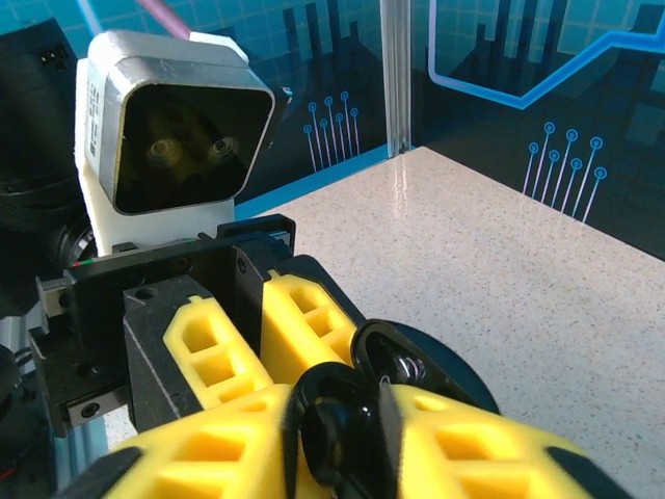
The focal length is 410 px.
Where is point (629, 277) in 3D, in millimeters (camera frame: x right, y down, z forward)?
(387, 31, 528)

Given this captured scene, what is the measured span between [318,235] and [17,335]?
18.50 inches

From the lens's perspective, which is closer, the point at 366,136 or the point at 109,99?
the point at 109,99

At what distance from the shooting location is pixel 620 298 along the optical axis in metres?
0.50

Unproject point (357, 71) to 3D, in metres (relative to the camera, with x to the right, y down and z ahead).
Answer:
(0.047, -0.361, 0.803)

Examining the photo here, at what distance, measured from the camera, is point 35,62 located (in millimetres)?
148

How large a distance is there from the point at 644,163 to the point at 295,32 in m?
0.57

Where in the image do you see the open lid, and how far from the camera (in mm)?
(421, 366), 101 mm

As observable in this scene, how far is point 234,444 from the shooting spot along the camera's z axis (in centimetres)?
7.0

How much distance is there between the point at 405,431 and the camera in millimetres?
68

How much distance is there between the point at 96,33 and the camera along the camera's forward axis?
1.846 ft

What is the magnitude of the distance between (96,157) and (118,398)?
0.09m

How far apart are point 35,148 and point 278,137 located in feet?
2.15

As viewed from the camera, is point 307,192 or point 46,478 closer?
point 46,478

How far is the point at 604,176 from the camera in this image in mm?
569

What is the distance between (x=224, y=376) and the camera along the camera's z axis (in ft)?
0.36

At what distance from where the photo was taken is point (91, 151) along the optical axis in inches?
4.26
